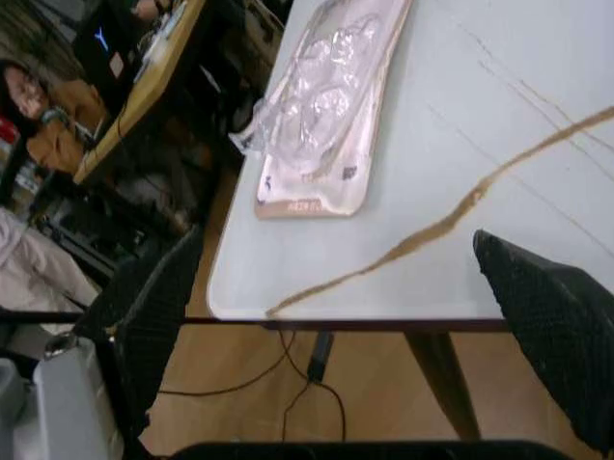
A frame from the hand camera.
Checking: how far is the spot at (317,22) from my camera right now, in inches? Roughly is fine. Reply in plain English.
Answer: The spot at (317,22) appears at a camera distance of 11 in.
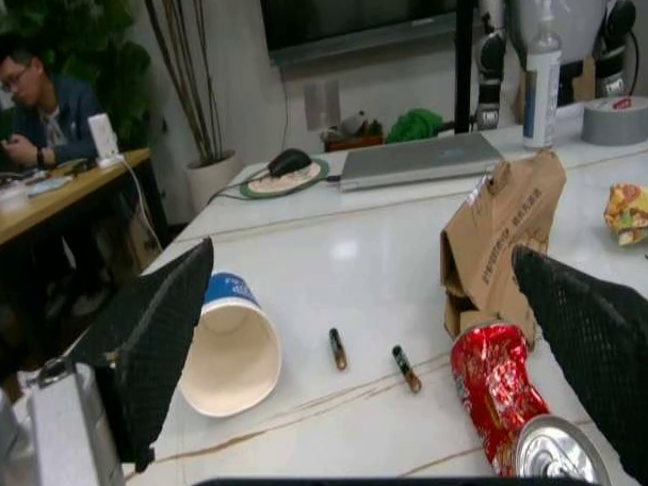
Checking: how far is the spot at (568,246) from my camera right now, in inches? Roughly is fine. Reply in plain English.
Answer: The spot at (568,246) appears at a camera distance of 17 in.
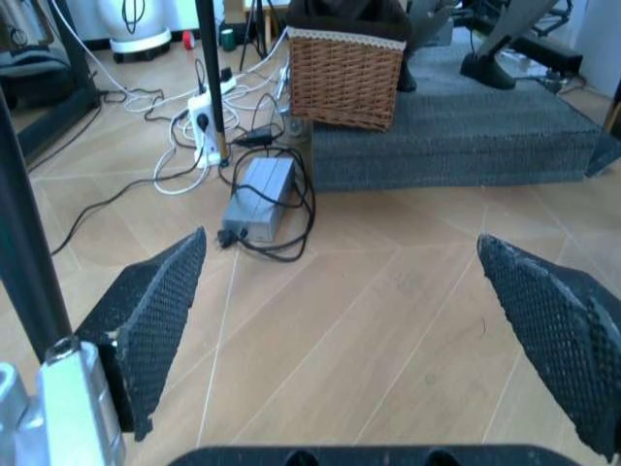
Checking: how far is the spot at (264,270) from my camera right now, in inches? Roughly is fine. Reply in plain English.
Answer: The spot at (264,270) appears at a camera distance of 29 in.
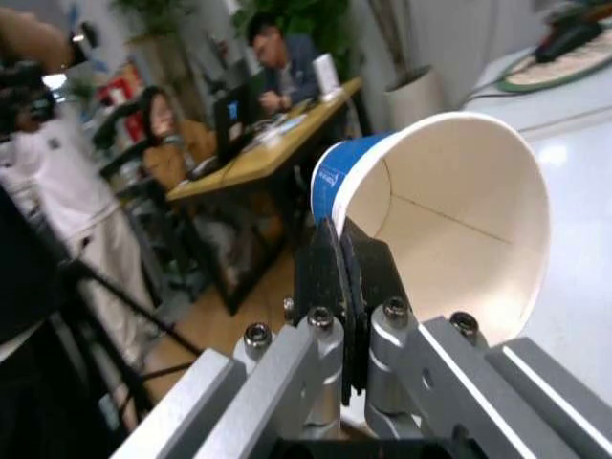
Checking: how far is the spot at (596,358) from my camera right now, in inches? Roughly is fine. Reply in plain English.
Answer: The spot at (596,358) appears at a camera distance of 8 in.
